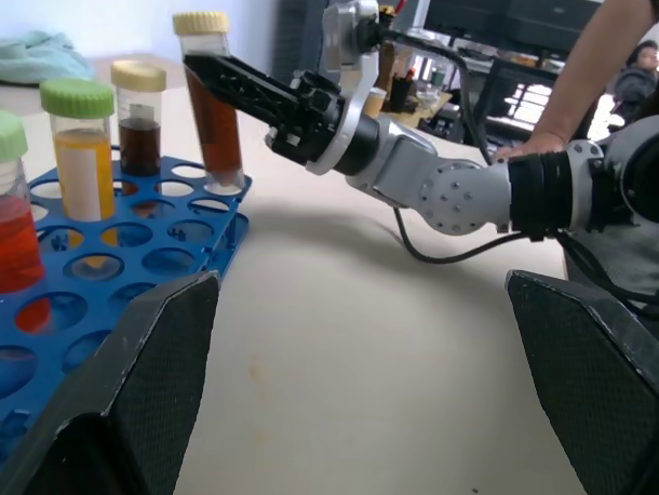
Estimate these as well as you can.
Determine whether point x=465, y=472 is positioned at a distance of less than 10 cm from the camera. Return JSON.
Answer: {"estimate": false}
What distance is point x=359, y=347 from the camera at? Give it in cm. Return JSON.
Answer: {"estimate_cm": 25.7}
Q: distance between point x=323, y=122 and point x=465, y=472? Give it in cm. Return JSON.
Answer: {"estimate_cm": 21.8}
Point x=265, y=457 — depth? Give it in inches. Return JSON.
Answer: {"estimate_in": 7.3}
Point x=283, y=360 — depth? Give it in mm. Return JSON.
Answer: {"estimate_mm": 237}
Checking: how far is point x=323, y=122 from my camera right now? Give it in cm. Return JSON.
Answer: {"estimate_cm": 28.6}
